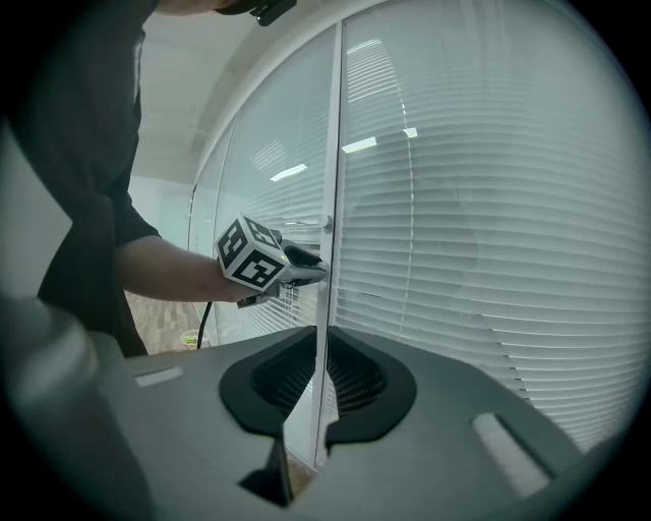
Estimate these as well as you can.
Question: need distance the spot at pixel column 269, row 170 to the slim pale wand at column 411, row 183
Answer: Around 47.7 cm

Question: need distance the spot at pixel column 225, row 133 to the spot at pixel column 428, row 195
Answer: Around 154.7 cm

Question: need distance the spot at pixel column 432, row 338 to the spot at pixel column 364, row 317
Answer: Around 13.5 cm

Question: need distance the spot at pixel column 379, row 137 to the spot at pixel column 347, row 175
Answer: Around 11.1 cm

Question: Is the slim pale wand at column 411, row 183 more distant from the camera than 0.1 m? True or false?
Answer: True

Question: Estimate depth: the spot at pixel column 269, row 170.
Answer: Around 49.6 cm

